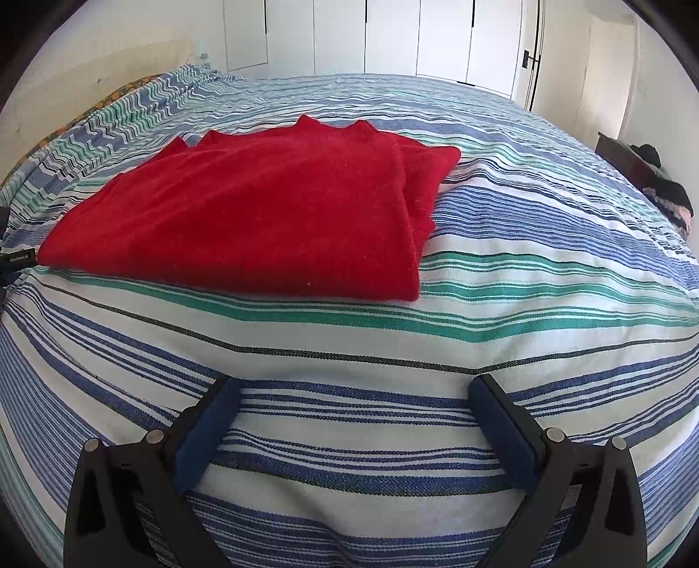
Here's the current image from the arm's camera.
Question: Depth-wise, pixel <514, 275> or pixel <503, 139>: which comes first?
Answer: Of pixel <514, 275> and pixel <503, 139>, the lower depth value goes to pixel <514, 275>.

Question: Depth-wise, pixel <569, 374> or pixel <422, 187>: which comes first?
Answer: Of pixel <569, 374> and pixel <422, 187>, the lower depth value goes to pixel <569, 374>.

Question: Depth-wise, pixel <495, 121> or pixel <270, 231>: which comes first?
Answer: Of pixel <495, 121> and pixel <270, 231>, the lower depth value goes to pixel <270, 231>.

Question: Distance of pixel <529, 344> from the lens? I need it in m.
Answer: Measured from the camera, pixel <529, 344> is 0.076 metres away.

